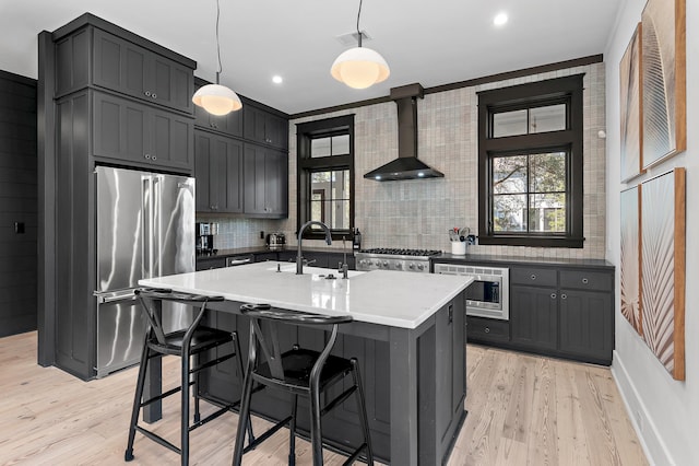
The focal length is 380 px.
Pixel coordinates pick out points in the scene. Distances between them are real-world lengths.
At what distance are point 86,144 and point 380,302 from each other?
2860 mm

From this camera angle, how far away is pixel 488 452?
2.12m

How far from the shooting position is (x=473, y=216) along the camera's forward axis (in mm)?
4461

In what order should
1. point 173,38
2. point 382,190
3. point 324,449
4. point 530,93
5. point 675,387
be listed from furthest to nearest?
point 382,190, point 530,93, point 173,38, point 324,449, point 675,387

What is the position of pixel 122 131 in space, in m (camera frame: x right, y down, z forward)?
(-1.98, -0.88, 3.32)

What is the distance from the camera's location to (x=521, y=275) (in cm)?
367

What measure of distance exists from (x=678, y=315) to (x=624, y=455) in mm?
1032

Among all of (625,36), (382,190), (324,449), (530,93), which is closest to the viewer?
(324,449)

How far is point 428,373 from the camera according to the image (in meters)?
1.84

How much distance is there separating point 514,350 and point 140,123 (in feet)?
13.6

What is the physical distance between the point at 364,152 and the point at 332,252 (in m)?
1.44

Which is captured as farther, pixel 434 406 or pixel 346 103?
pixel 346 103

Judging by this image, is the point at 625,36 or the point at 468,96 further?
the point at 468,96

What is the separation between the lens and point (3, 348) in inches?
151

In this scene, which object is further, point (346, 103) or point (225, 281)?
point (346, 103)

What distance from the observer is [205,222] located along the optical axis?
4.98 meters

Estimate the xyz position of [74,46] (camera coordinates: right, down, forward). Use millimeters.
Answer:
(-2309, -1565, 3191)

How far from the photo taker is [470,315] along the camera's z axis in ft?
13.0

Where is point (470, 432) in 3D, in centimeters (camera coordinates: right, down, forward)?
(74, 122, 232)

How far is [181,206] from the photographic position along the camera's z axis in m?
3.72

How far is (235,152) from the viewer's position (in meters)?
4.89

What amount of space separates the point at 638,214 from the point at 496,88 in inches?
102

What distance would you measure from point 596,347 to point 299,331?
273cm
